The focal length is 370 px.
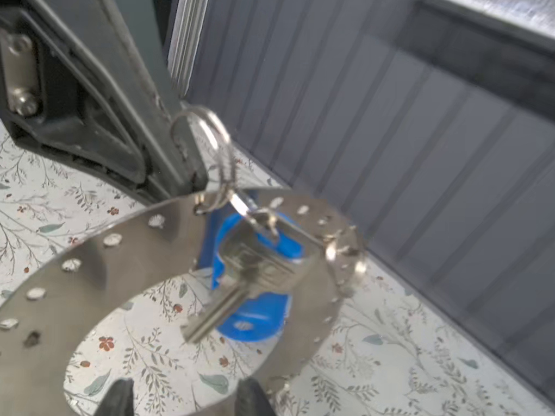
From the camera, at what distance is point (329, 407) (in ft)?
1.402

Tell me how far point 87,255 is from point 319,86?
65.1 cm

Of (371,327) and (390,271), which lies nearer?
(371,327)

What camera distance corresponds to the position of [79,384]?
1.058 ft

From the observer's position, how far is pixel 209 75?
83.2cm

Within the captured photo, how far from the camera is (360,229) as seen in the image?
708 millimetres

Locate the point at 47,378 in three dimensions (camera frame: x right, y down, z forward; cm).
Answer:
(-6.2, 4.4, 8.9)

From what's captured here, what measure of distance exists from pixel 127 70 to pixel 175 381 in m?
0.352

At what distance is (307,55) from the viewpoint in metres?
0.677

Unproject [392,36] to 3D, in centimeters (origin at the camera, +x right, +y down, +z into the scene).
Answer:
(16.2, -24.2, 59.2)

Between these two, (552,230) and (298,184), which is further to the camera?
(298,184)

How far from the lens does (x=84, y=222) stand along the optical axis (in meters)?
0.461

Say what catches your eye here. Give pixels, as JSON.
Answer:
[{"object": "small split ring", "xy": [203, 138]}, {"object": "keyring", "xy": [79, 302]}, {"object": "blue tag", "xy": [250, 324]}]

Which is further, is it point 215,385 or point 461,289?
point 461,289

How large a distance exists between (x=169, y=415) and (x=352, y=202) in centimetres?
47.0

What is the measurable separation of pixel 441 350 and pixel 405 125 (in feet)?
0.988

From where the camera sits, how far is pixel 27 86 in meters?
0.102

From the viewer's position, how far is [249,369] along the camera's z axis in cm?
41.6
